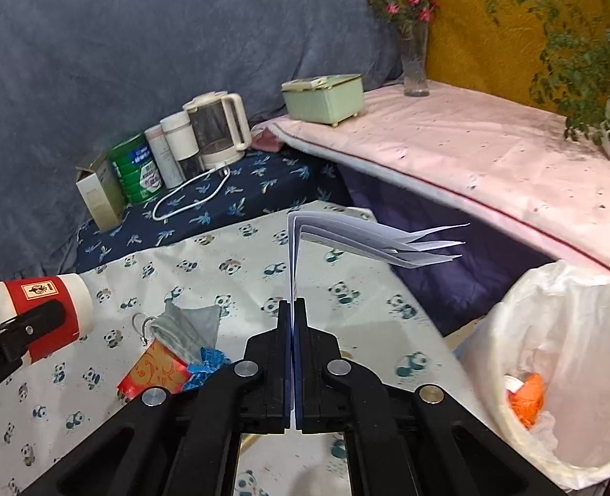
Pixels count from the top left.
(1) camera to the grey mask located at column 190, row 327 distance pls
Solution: 29.5 cm
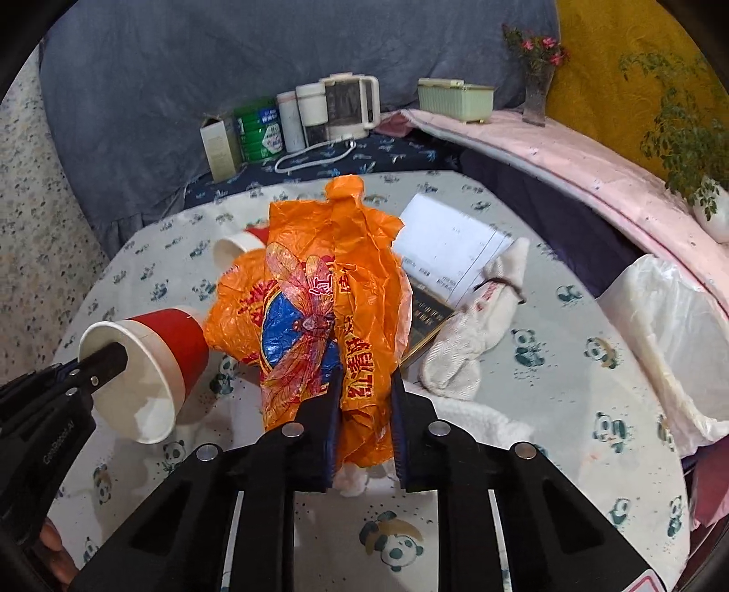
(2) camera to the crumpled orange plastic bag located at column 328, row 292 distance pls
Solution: 13.2 cm
